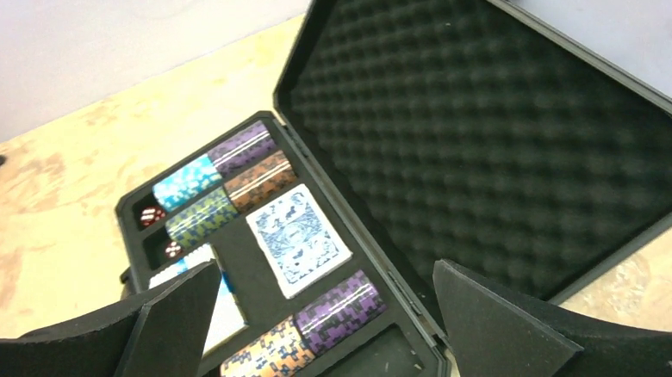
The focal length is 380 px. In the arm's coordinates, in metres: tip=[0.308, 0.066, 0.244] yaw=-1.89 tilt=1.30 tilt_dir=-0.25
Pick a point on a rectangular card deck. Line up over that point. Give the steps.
Rectangular card deck: at (303, 247)
Going straight down, the gripper lands at: (386, 340)
Error right in the image ≈ -0.064 m
Error up in the image ≈ 0.077 m
Image right, in the arm's axes = (cos(yaw), sin(yaw)) = (cos(-1.89), sin(-1.89)) = (-0.314, -0.949)
Image up, in the arm's axes = (-sin(yaw), cos(yaw)) = (0.949, -0.314)
Move = error right * image right + error up * image up = -0.064 * (-0.314, -0.949) + 0.077 * (0.949, -0.314) = (0.093, 0.037) m
New position = tip + move = (0.308, 0.066) + (0.093, 0.037) = (0.401, 0.103) m
Distance to move = sqrt(0.093^2 + 0.037^2) = 0.100 m
Already lined up (within 0.02 m)? 0.100 >= 0.02, so no
